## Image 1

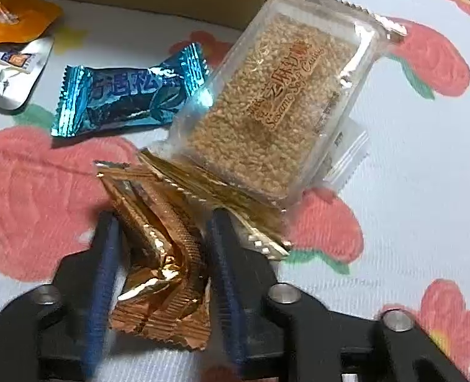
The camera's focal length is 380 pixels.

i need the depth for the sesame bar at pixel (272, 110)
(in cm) around 12.7 centimetres
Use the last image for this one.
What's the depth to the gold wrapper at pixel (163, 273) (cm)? around 10.7 centimetres
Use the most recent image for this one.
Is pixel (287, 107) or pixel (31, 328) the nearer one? pixel (31, 328)
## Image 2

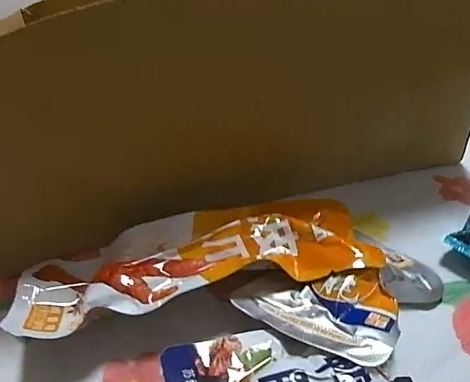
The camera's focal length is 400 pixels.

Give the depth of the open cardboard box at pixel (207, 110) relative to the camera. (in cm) around 18.2 centimetres
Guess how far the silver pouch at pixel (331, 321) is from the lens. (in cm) around 13.9 centimetres
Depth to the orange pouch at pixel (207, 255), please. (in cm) around 16.8 centimetres
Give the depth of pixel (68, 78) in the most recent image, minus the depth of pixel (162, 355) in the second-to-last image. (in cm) 4.6 centimetres
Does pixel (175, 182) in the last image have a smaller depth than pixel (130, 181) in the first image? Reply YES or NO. NO
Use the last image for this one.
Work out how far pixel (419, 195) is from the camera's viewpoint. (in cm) around 22.2 centimetres
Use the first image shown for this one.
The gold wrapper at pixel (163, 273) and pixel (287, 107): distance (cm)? around 6.7 centimetres
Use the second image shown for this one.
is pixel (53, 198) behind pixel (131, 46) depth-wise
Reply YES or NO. YES
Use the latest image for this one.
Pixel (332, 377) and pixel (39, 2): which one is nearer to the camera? pixel (332, 377)
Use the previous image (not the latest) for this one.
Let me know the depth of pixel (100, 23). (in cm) around 19.2 centimetres
